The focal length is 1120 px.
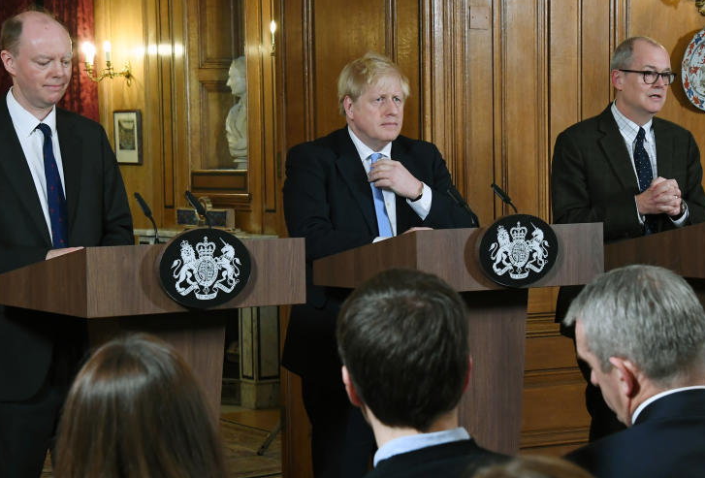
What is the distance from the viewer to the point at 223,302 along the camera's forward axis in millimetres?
2495

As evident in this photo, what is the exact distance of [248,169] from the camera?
778cm

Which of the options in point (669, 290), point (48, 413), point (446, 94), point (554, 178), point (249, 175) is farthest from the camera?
point (249, 175)

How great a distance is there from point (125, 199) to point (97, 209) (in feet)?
0.52

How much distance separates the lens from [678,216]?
143 inches

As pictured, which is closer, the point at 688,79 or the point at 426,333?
the point at 426,333

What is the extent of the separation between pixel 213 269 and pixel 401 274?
35.9 inches

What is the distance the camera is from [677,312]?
1.87 m

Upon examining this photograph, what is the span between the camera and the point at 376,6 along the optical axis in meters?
4.67

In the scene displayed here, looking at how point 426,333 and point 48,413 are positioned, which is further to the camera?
point 48,413

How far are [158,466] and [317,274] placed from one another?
189 cm

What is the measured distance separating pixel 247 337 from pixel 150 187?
7.71 feet

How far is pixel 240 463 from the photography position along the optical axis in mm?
5551

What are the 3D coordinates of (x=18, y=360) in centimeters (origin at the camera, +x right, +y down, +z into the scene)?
(-87, 32, 294)

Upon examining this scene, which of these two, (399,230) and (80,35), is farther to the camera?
(80,35)

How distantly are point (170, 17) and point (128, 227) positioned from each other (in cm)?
548

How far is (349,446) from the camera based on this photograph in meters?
3.32

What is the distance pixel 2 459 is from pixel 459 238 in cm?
133

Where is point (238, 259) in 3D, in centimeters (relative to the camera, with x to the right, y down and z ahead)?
(-26, 5, 251)

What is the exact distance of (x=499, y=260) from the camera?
2.85 metres

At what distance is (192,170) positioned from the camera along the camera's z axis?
330 inches

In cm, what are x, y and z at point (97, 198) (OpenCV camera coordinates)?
(-71, -11, 313)

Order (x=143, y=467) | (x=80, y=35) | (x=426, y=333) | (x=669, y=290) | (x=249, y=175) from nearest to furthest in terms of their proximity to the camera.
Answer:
(x=143, y=467) < (x=426, y=333) < (x=669, y=290) < (x=249, y=175) < (x=80, y=35)
